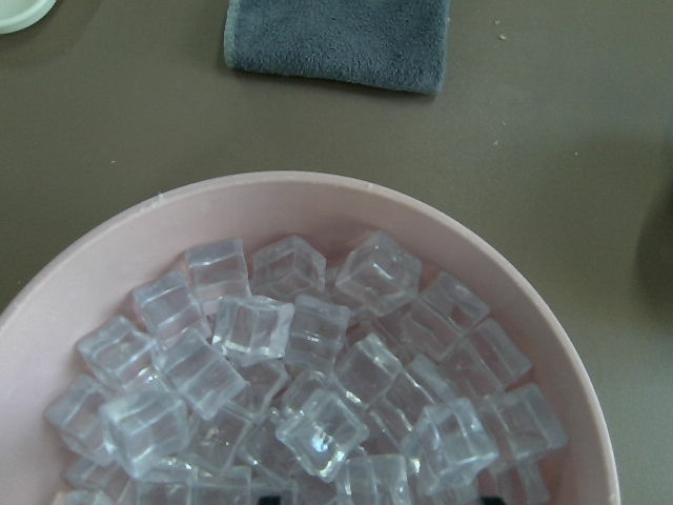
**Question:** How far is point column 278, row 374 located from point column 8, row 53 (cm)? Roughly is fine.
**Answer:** ~24 cm.

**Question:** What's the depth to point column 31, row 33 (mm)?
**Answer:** ~274 mm.

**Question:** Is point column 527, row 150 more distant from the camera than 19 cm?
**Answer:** Yes.

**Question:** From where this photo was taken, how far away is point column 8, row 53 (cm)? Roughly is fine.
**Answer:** ~27 cm.

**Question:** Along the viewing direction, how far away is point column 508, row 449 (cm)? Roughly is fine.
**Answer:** ~17 cm.

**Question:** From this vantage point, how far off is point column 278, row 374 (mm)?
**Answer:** ~187 mm.

